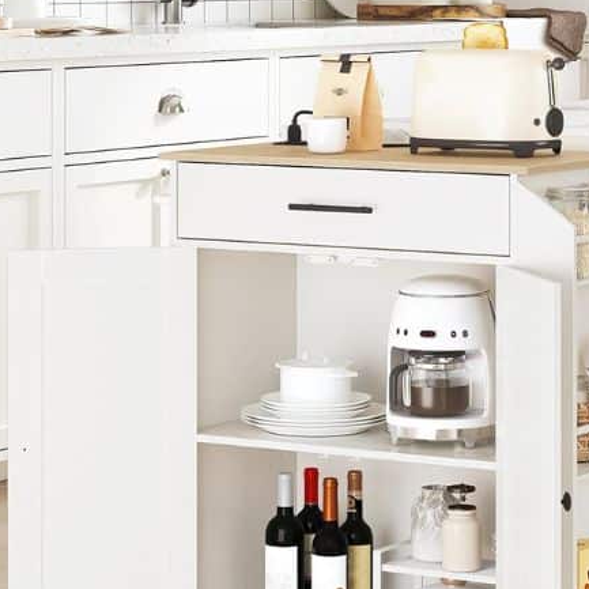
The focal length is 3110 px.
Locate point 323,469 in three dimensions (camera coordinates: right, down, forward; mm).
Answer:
(46, 281, 4967)

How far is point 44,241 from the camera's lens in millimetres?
6788

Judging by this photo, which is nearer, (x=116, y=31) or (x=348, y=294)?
(x=348, y=294)

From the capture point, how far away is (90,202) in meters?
6.97

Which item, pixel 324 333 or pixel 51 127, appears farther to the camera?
pixel 51 127

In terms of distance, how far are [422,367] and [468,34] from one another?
2.10 ft

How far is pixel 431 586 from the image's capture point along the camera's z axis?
4.66 m

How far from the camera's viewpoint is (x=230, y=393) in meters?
4.84

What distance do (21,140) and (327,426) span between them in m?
2.19

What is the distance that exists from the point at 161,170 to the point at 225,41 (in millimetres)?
359

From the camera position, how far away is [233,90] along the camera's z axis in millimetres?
7426

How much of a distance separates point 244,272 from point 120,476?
379 millimetres

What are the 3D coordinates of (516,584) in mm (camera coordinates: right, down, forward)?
(306, 399, 4273)

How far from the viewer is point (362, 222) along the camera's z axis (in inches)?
174

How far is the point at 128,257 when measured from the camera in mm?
4652

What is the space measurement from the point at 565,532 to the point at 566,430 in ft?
0.46

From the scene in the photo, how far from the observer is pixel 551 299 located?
13.4 ft

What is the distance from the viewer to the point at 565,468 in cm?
422

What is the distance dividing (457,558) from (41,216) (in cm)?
250

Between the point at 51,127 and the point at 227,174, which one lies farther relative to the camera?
the point at 51,127

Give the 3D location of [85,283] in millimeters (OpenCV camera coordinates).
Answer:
(-312, -16, 4639)
